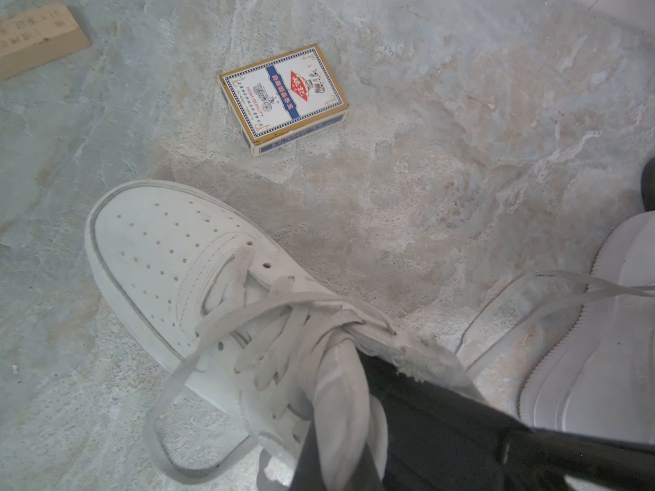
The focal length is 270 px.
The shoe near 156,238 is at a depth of 0.153 meters.
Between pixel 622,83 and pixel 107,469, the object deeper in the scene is pixel 622,83.
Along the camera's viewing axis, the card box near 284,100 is 0.220 meters out.
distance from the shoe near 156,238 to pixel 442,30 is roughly 0.312 meters
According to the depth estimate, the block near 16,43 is 0.196 meters from the camera.
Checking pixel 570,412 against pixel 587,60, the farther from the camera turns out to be pixel 587,60.
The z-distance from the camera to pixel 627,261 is 0.256 meters.
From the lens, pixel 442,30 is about 0.279 meters away.
